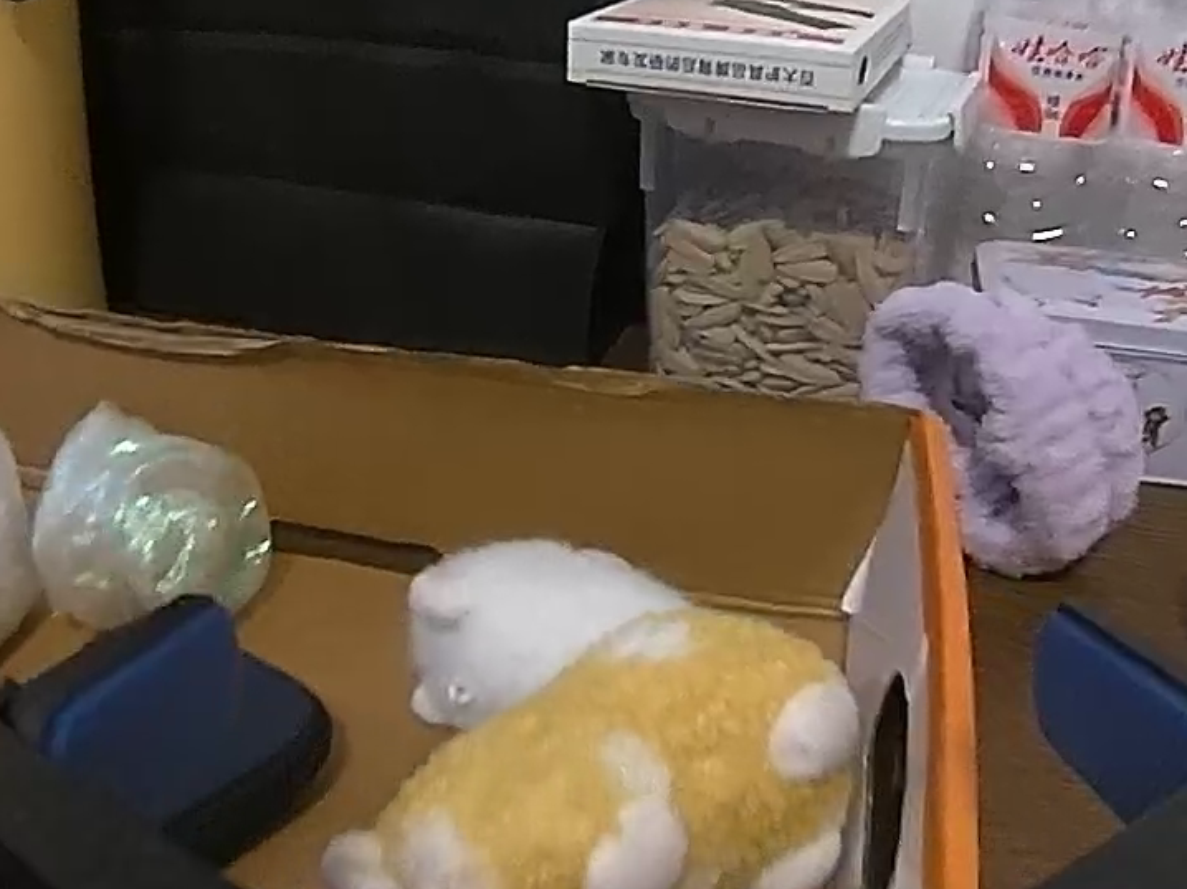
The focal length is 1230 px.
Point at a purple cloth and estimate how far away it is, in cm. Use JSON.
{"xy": [1037, 412], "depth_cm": 34.2}
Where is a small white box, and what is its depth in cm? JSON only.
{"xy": [1176, 329], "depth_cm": 40.9}
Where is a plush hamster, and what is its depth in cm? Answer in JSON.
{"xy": [670, 785], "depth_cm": 20.6}
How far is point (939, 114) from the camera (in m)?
0.415
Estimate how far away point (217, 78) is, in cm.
49.7
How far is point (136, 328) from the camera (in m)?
0.353
